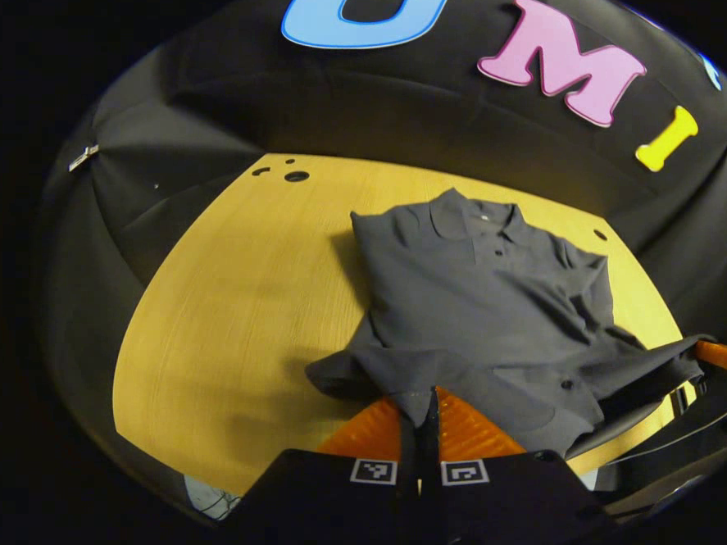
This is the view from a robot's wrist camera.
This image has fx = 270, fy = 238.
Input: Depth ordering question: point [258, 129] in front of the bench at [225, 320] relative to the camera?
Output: No
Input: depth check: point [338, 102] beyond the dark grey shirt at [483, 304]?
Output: Yes
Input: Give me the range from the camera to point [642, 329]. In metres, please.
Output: It's roughly 0.278 metres from the lens.
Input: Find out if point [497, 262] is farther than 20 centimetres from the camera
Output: Yes
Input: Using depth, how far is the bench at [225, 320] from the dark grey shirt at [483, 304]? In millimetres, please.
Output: They're about 297 millimetres apart.
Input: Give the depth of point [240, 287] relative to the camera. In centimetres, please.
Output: About 31.1 centimetres.
